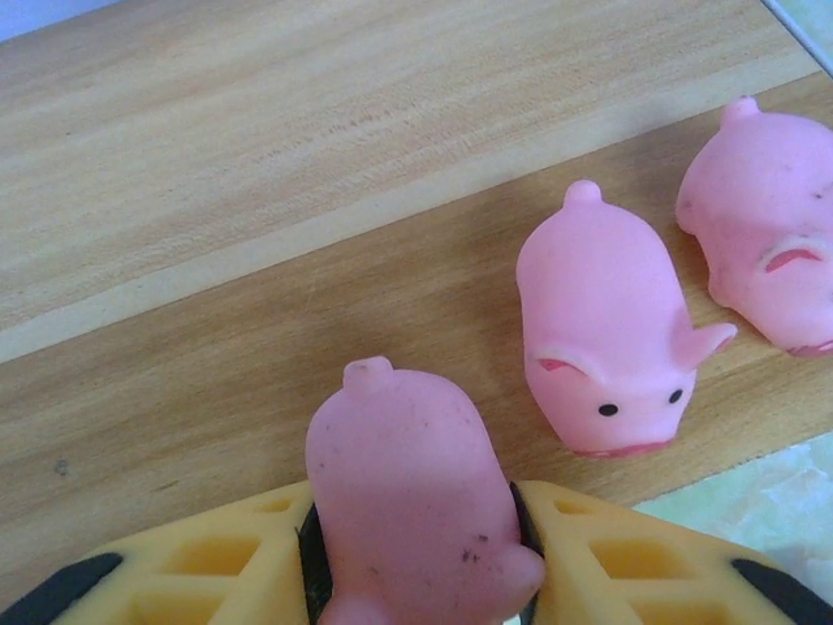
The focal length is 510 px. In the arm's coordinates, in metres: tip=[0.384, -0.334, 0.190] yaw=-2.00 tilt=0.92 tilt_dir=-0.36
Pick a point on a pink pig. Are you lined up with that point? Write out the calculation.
Pink pig: pixel (406, 474)
Going straight down, the gripper lands at: (422, 472)
Offset right in the picture ≈ 0.000 m
Offset up in the picture ≈ -0.002 m
Picture right, in the arm's axes = (cos(yaw), sin(yaw)) = (cos(-2.00), sin(-2.00)) = (-0.416, -0.909)
Picture up, in the arm's axes = (-sin(yaw), cos(yaw)) = (0.909, -0.416)
Move = offset right × picture right + offset up × picture up = 0.000 × (-0.416, -0.909) + (-0.002) × (0.909, -0.416) = (-0.002, 0.001) m
Target = tip + move = (0.384, -0.334) + (-0.002, 0.001) = (0.382, -0.333) m
Length of the move = √((-0.002)² + 0.001²) = 0.002 m
Lined up (within 0.02 m)? 0.002 < 0.02, so yes
